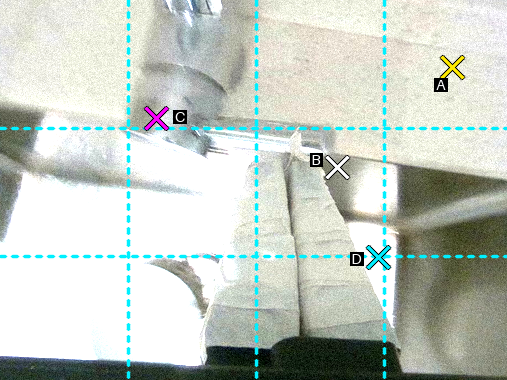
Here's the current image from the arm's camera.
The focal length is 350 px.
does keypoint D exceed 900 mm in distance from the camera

nope

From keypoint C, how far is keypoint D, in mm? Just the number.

370

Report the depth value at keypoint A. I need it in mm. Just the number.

257

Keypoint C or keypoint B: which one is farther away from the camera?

keypoint B

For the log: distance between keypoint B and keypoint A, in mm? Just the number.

108

